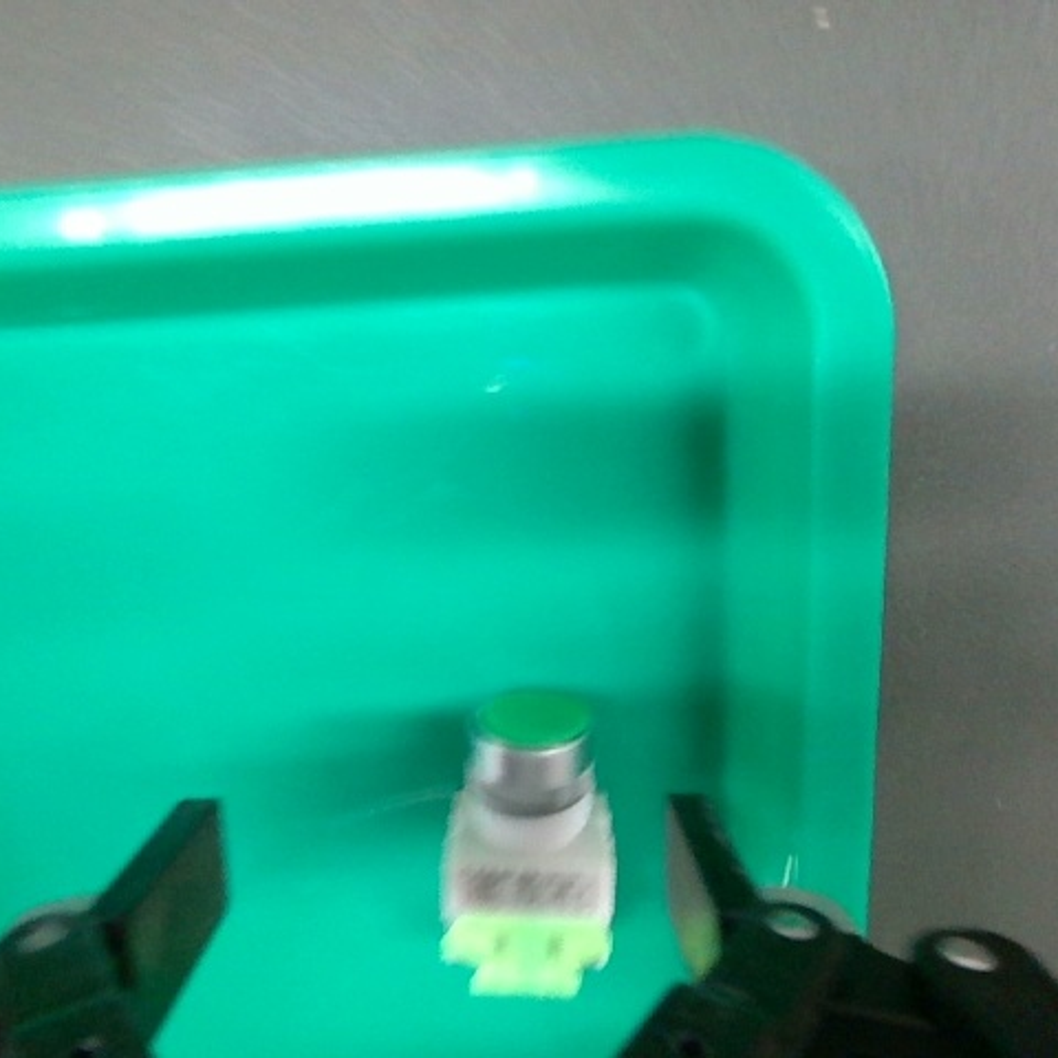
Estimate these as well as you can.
Find a green-capped button. Give the pixel, then the depth in millimeters.
(x=534, y=851), 187 mm
